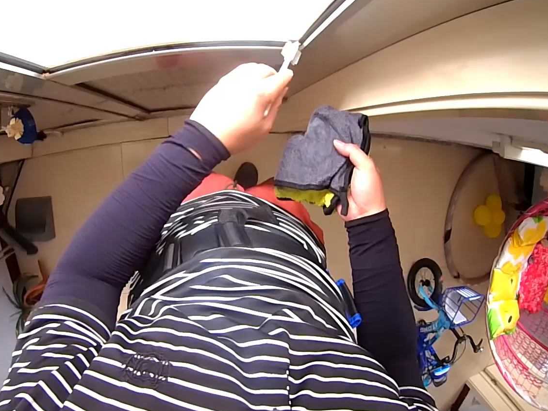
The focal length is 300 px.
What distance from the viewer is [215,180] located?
61.0 centimetres

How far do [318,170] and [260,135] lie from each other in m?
0.115

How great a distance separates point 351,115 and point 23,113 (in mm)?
670

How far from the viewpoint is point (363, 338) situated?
0.411 m

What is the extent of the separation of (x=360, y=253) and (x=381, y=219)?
5.7 cm

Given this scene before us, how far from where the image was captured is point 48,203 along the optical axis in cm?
116.8

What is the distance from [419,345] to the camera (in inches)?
61.11

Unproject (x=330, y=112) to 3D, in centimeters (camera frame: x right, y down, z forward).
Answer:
(9.1, -14.7, 45.0)

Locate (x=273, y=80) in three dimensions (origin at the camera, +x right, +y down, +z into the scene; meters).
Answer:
(0.003, -0.148, 0.331)

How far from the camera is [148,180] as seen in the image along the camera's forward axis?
31.5cm

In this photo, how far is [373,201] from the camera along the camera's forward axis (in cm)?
39.4

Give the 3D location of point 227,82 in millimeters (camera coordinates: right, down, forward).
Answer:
(-51, -145, 325)

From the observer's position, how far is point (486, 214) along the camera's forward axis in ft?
5.285

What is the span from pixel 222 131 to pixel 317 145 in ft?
0.512

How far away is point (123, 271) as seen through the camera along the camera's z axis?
30.9cm

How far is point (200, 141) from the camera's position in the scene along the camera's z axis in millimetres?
322

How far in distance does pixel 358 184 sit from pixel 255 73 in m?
0.197
